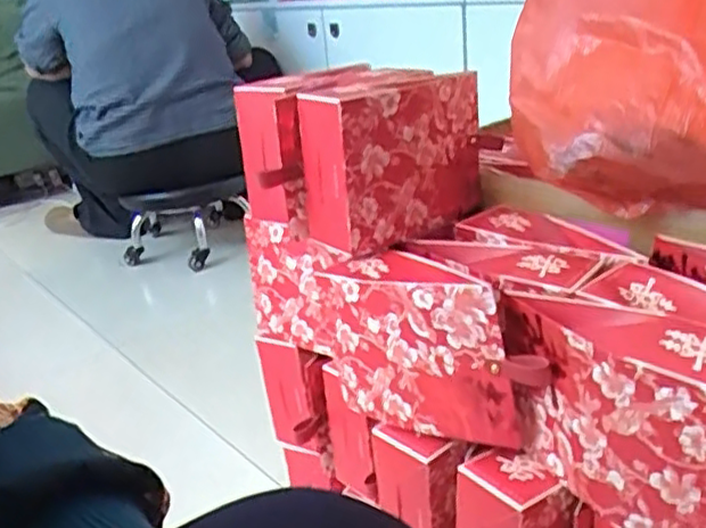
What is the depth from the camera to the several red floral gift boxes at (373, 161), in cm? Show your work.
Opposite edges: (243, 161), (478, 161)
Real span parallel to the image plane ≈ 23.1 cm
Apparent span = 478 - 243 = 235 px
Focal length ≈ 730 px
Distance = focal length * real span / apparent span = 730 * 23.1 / 235 = 71.8 cm
